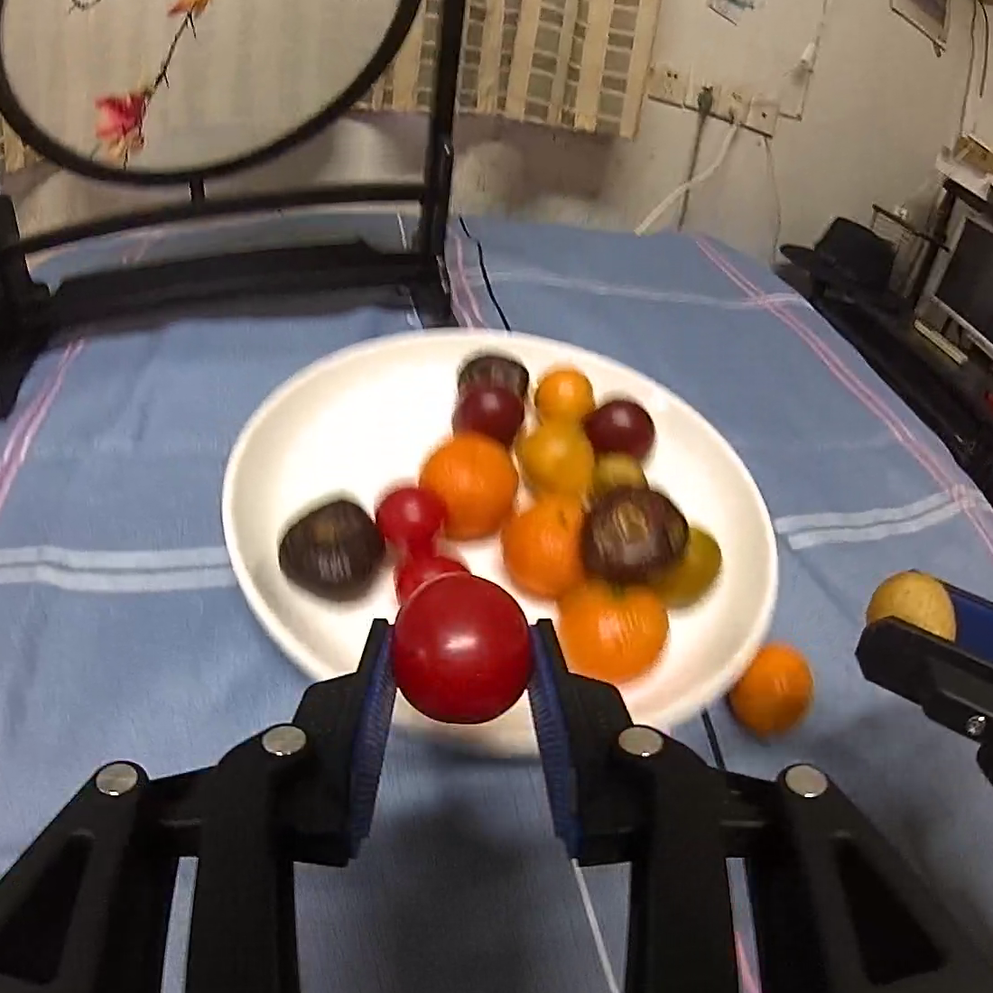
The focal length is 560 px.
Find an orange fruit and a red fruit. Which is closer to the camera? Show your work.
Orange fruit: at (770, 687), depth ~ 18.5 cm
Red fruit: at (462, 651), depth ~ 10.5 cm
Comparison: 10.5 < 18.5
Closer: red fruit
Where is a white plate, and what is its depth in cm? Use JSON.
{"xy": [323, 412], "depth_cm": 29.0}
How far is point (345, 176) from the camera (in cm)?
91.5
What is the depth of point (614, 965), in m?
0.133
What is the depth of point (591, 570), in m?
0.203
